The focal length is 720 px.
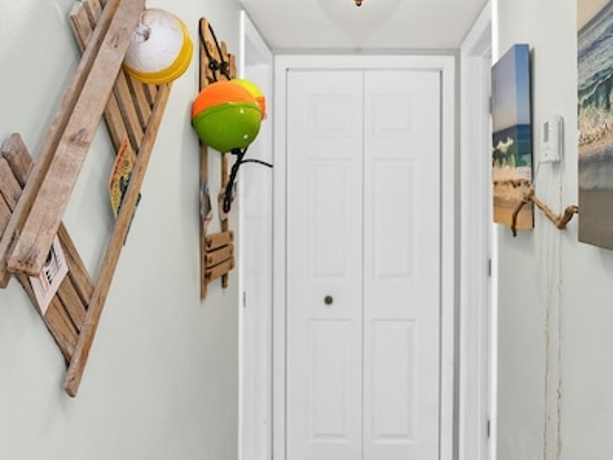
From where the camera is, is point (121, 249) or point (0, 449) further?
point (121, 249)

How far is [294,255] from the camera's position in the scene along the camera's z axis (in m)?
3.74

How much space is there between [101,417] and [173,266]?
562 mm

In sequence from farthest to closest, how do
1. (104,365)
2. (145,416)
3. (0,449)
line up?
1. (145,416)
2. (104,365)
3. (0,449)

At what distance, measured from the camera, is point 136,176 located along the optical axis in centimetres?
160

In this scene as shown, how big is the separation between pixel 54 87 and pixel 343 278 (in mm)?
2570

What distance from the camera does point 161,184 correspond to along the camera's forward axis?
74.2 inches

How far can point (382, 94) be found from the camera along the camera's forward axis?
12.0ft

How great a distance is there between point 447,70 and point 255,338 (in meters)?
1.66

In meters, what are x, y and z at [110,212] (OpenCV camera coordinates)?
(-0.41, -0.04, 1.54)

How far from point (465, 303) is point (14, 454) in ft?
8.62

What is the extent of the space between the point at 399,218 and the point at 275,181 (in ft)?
2.17

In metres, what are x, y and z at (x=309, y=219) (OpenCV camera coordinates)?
(0.02, -0.05, 3.71)

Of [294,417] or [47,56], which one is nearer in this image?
[47,56]

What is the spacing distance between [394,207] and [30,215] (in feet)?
8.83

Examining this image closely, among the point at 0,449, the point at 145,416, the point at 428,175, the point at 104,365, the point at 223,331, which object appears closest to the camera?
the point at 0,449

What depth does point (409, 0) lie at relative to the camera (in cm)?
275

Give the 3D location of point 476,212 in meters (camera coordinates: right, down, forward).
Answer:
(0.84, -0.09, 3.50)

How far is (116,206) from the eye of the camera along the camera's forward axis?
1.53 meters

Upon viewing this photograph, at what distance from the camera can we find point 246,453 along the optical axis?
3.67 metres

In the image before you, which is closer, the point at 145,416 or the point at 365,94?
the point at 145,416

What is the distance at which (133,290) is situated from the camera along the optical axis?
169cm

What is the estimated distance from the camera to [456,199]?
3.61 m
